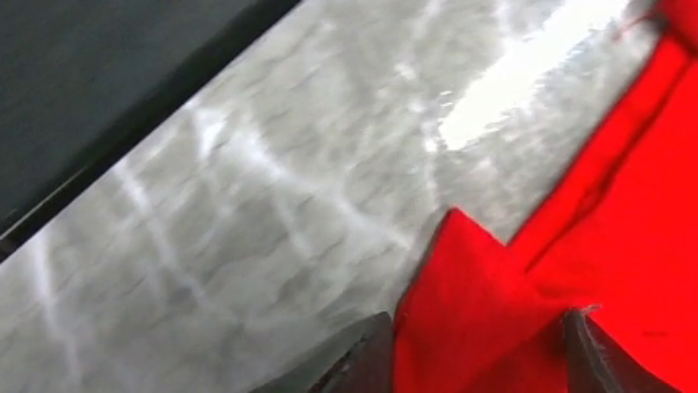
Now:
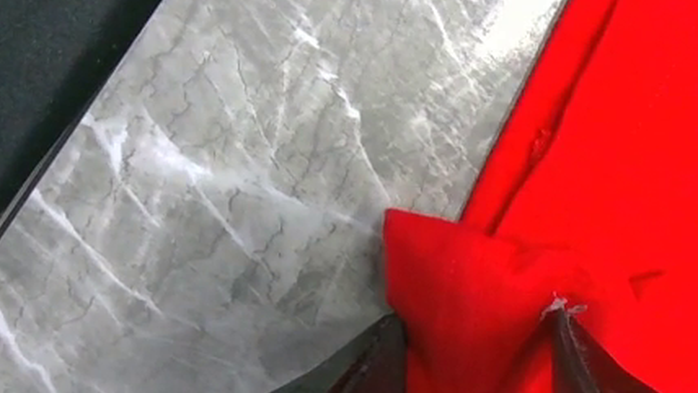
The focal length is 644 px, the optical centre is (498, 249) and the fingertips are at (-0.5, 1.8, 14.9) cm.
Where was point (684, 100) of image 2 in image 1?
out of view
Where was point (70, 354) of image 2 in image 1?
[104, 331]
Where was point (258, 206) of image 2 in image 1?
[325, 215]
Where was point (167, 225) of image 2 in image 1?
[235, 218]
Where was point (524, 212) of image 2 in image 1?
[560, 259]
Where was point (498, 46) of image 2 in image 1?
[564, 113]
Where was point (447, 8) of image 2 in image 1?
[529, 72]
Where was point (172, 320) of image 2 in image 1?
[214, 312]
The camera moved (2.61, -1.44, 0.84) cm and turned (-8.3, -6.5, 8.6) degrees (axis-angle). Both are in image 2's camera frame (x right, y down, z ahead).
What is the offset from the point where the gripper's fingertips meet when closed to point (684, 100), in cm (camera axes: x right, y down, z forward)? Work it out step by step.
In image 1: out of view, so can't triangulate
Depth ≈ 14.8 cm
Right of the camera = (x − centre x) × depth ÷ focal length = (684 − 498) × 14.8 ÷ 644 = 4.3 cm
Down from the camera = (y − centre y) × depth ÷ focal length = (100 − 249) × 14.8 ÷ 644 = -3.4 cm
From the fingertips = (right, down, depth) − fingertips = (4.3, -3.4, 14.8) − (-0.5, 1.8, 14.9) = (4.8, -5.2, -0.1) cm
Between the fingers? no
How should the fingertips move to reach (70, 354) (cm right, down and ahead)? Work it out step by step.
In image 1: (104, 331)
Lens distortion: small
Corrected for the turn = (104, 331) rotated by (8.3, 6.5, -8.6) degrees = (211, 284)
Parallax in x = 211 − 70 = 141 px
Pixels from centre = 211 − 498 = -287 px
Depth = (focal length × move right − pixels from centre × move ahead) ÷ parallax = (644 × 2.61 − (-287) × 0.84) ÷ 141 = (1680.84 − (-241.08)) ÷ 141 = 1921.92 ÷ 141 = 13.6 cm
Right of the camera ≈ -9.2 cm
Down from the camera ≈ 2.3 cm
From the fingertips = (right, down, depth) − fingertips = (-9.2, 2.3, 13.6) − (-0.5, 1.8, 14.9) = (-8.7, 0.5, -1.3) cm
Between the fingers? no
